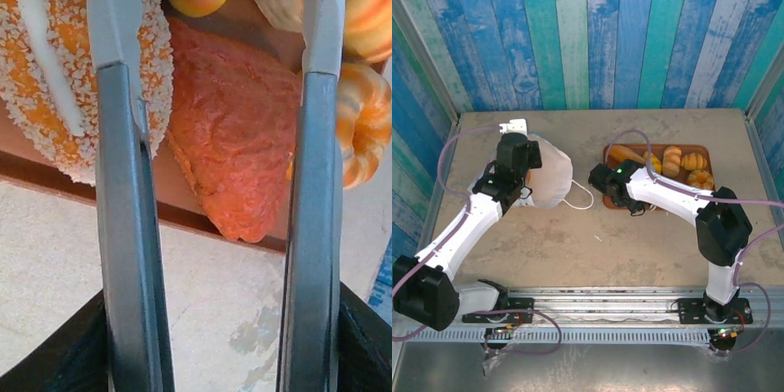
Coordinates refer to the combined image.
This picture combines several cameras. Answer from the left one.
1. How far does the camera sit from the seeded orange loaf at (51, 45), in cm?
12.9 centimeters or so.
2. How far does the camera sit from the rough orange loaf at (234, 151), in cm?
19.9 centimeters or so.
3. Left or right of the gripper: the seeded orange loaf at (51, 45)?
Looks like left.
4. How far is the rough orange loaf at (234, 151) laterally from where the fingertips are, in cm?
Estimate: 0.5 centimeters right.
